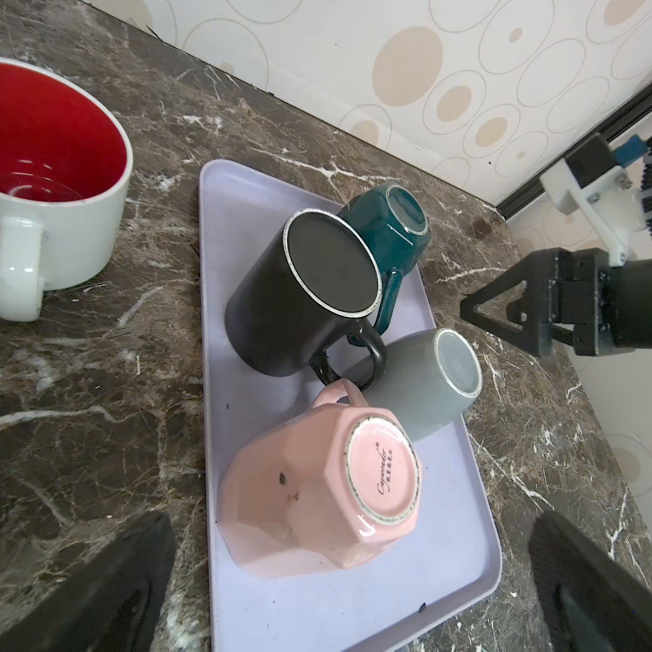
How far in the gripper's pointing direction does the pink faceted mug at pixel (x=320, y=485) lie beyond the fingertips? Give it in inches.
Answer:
2.1 in or so.
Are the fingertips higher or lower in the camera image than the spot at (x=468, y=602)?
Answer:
The fingertips are higher in the camera image.
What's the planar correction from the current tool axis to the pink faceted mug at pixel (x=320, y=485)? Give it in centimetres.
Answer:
The in-plane displacement from the gripper axis to the pink faceted mug at pixel (x=320, y=485) amounts to 1.2 cm to the left and 4.3 cm down.
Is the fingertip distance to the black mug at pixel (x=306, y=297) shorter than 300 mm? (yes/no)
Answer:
yes
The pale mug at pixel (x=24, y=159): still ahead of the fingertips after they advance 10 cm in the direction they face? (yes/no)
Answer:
yes
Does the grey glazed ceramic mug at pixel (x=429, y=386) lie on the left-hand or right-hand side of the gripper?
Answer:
From what I can see, right.
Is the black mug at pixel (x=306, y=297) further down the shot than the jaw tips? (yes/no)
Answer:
No.
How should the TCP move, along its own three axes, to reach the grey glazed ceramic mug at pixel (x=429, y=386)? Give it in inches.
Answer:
It's 2.3 in to the right, 2.4 in down and 5.9 in forward.
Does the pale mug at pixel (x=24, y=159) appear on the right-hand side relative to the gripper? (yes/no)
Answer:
no
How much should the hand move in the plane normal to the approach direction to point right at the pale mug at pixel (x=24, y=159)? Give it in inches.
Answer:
To center the pale mug at pixel (x=24, y=159) on the tool axis, the gripper moves 7.7 in to the left and 2.9 in up.
